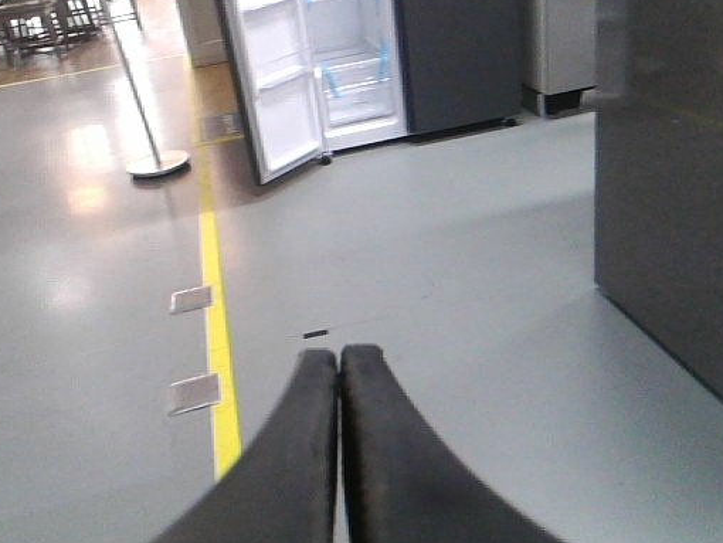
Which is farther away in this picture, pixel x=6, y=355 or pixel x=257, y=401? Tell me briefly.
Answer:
pixel x=6, y=355
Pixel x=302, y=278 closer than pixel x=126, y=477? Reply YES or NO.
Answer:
NO
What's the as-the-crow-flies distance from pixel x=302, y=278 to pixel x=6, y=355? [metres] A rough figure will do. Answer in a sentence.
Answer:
I get 0.8 metres.
